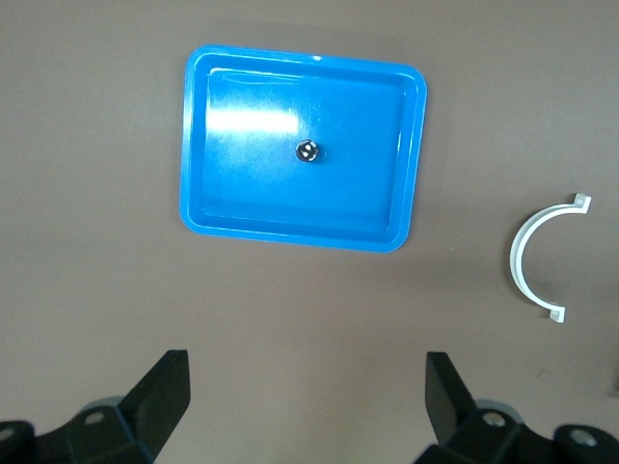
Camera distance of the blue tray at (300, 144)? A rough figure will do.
Approx. 21 in

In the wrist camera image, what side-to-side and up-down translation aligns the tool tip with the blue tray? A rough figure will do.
Left by 1 in / up by 5 in

